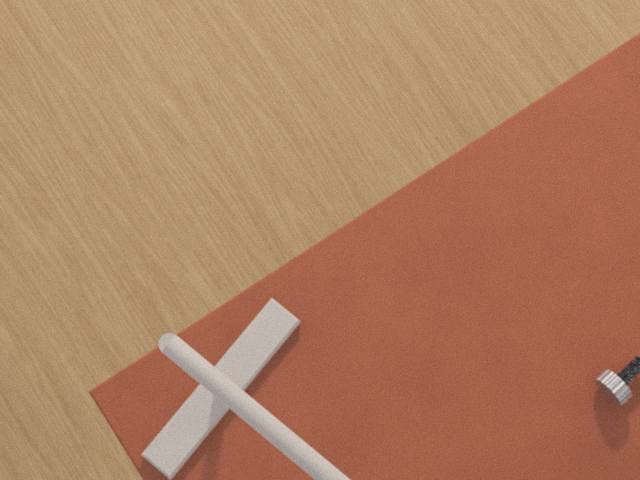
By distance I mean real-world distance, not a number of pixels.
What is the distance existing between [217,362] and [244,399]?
0.340 meters

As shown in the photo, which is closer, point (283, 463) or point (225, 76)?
point (283, 463)

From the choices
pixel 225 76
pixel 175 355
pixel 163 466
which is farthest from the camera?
pixel 225 76

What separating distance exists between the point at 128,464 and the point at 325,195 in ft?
1.499

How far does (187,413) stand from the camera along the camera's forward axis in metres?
0.866

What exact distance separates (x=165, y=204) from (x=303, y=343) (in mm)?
706

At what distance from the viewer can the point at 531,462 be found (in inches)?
34.30

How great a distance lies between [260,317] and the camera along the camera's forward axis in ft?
2.892

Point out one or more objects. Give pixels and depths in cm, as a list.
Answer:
- bolt (618,382): 85.6 cm

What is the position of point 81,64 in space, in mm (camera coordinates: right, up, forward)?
(-345, 254, 1593)

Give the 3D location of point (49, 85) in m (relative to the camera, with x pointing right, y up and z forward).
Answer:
(-0.389, 0.222, 1.586)

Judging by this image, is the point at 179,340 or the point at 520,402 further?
the point at 520,402

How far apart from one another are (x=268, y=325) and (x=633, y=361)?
0.290m

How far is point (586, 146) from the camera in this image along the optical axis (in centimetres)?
92.3

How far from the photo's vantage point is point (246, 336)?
878 millimetres

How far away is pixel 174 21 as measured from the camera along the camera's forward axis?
1607mm

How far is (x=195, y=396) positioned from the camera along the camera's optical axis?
2.850ft

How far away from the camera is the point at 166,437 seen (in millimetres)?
862
